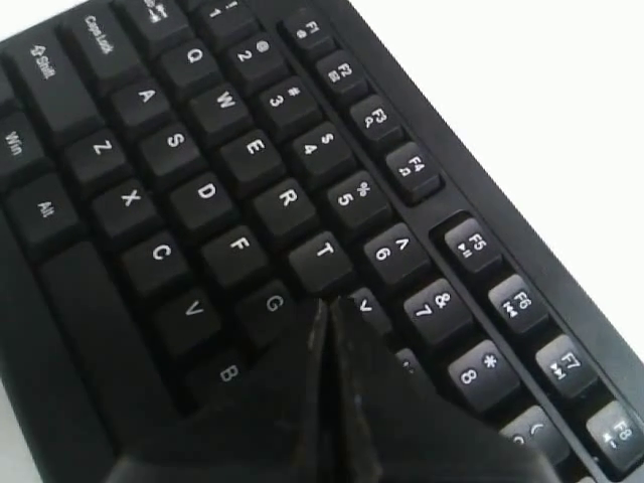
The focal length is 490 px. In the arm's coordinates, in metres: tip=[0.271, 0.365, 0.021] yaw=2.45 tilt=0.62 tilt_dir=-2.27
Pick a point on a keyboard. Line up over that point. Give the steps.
Keyboard: at (215, 163)
Going straight down, the gripper lands at: (326, 360)
Error right in the picture ≈ -0.033 m
Error up in the picture ≈ 0.056 m
Picture right, in the arm's axes = (cos(yaw), sin(yaw)) = (cos(2.45), sin(2.45)) = (-0.770, 0.638)
Picture up, in the arm's axes = (-sin(yaw), cos(yaw)) = (-0.638, -0.770)
Move = error right × picture right + error up × picture up = -0.033 × (-0.770, 0.638) + 0.056 × (-0.638, -0.770) = (-0.010, -0.064) m
Goal = tip + move = (0.271, 0.365) + (-0.010, -0.064) = (0.261, 0.301) m
Distance to move = √((-0.010)² + (-0.064)²) = 0.065 m
Already lined up (within 0.02 m)? 0.065 ≥ 0.02, so no
